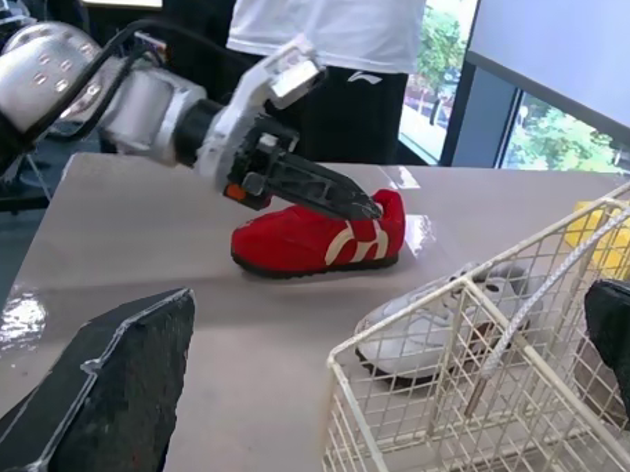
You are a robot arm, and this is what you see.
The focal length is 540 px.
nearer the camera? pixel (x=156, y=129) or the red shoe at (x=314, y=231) Pixel (x=156, y=129), it seems.
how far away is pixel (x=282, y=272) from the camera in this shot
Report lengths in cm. Approximately 45.8 cm.
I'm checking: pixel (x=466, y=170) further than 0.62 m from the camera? Yes.
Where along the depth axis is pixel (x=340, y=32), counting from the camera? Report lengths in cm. Around 94.8 cm.
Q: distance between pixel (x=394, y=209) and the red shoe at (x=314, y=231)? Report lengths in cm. The distance is about 7.3 cm.
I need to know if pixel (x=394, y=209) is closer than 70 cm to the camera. Yes.
